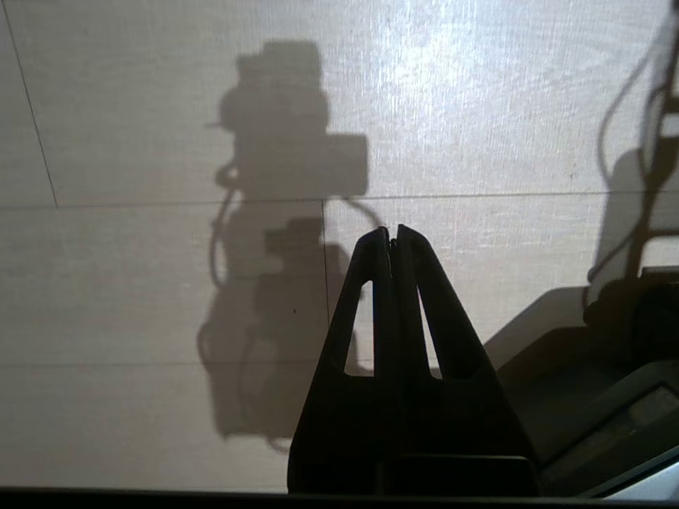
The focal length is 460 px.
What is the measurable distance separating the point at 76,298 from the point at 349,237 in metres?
0.319

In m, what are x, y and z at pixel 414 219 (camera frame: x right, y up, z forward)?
(0.081, 0.038, 0.483)

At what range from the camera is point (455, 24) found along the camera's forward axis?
1.360ft

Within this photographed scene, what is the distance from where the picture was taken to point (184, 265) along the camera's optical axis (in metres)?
0.507

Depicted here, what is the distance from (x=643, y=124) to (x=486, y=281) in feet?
0.706

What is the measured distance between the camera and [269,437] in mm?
582

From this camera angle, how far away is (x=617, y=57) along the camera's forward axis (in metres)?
0.418

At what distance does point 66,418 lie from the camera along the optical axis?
1.926ft

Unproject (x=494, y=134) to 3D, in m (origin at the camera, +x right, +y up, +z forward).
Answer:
(0.153, 0.118, 0.447)

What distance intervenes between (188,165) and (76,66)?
0.439 feet

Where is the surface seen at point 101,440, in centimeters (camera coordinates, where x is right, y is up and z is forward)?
(-30.6, -23.9, 59.6)

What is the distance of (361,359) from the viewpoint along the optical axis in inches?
20.65

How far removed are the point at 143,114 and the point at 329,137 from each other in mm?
183

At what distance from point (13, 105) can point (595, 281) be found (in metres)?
0.627

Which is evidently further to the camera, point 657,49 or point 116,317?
point 116,317

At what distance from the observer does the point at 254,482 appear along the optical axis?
604 millimetres

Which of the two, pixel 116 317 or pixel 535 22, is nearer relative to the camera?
pixel 535 22

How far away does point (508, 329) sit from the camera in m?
0.521

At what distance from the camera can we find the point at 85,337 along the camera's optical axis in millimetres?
544

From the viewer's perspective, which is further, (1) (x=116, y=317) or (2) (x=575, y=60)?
(1) (x=116, y=317)

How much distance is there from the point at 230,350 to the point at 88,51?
339mm
